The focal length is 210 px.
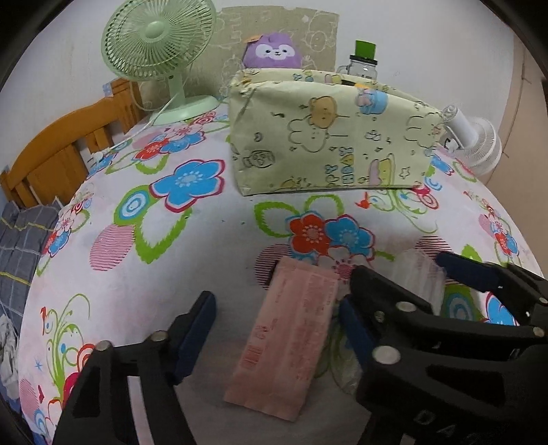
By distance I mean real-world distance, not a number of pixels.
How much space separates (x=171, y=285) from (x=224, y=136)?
0.775 feet

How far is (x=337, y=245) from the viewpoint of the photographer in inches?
5.94

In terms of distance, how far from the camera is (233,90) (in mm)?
109

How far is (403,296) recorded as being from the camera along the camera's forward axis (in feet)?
0.229

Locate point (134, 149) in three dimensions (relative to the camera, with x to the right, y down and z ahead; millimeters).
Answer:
(-243, -154, 278)

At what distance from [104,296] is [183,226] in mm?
90

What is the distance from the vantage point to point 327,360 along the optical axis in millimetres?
101

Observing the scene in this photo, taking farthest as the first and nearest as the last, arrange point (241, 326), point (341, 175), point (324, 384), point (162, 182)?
point (162, 182) → point (341, 175) → point (241, 326) → point (324, 384)

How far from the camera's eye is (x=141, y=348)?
0.063 m

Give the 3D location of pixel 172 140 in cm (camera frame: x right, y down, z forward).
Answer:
(-16.8, -15.9, 28.3)

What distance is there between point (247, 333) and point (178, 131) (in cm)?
35.2

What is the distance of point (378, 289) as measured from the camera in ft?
0.276

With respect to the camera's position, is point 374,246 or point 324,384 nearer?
point 324,384

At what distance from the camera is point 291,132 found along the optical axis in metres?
0.134

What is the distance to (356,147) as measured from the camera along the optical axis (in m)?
0.149

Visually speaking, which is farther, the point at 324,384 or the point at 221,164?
the point at 221,164

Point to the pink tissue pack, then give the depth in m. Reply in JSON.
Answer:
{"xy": [291, 342], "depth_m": 0.100}
